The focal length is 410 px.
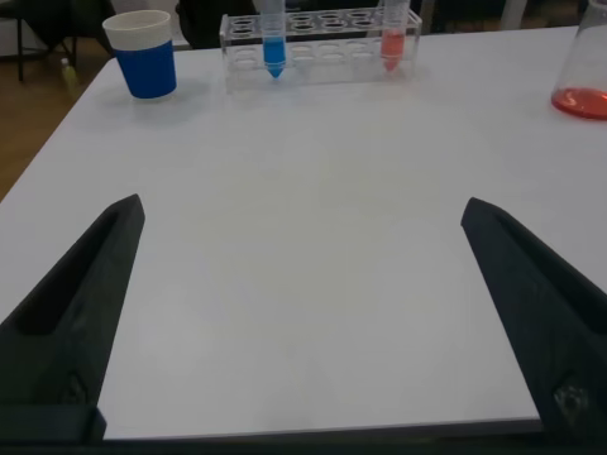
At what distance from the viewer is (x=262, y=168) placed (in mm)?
387

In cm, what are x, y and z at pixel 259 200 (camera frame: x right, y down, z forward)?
(-3.8, -2.4, 35.3)

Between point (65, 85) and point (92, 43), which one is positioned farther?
point (92, 43)

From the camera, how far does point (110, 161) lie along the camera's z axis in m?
0.40

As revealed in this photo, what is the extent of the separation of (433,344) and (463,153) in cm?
22.2

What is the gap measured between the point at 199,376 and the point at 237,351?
0.086ft

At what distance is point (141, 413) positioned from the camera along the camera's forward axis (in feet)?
0.71

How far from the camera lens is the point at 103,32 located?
2.30m

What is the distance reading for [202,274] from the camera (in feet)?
0.96

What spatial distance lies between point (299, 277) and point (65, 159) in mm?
284

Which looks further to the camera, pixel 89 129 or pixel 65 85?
pixel 65 85

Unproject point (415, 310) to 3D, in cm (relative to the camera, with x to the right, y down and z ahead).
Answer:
(7.2, 5.4, 27.2)

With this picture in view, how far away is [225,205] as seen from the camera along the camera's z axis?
13.67 inches

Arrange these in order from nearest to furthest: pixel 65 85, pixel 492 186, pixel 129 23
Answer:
pixel 492 186 → pixel 129 23 → pixel 65 85

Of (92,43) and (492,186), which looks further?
(92,43)

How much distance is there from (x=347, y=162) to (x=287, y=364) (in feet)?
0.70

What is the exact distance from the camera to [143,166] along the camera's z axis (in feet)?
1.28

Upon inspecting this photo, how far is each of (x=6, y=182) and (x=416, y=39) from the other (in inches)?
67.96

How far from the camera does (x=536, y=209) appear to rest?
1.131 ft

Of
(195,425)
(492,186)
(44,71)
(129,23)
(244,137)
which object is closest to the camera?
(195,425)

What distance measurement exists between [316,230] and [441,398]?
0.15m

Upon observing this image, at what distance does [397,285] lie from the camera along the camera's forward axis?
28.7 cm

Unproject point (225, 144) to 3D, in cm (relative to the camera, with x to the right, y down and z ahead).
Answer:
(-8.1, -8.6, 41.8)
